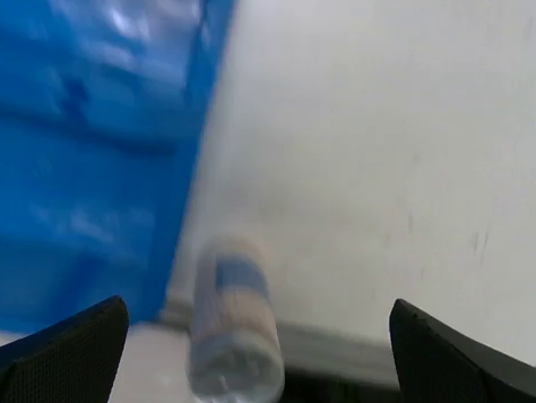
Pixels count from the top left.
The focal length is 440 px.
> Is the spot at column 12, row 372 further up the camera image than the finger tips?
No.
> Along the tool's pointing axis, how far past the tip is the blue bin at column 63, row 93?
20.7 centimeters.
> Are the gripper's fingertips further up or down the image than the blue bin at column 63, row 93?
The gripper's fingertips are further down in the image.
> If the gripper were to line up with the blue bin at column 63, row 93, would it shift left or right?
Left, I think.
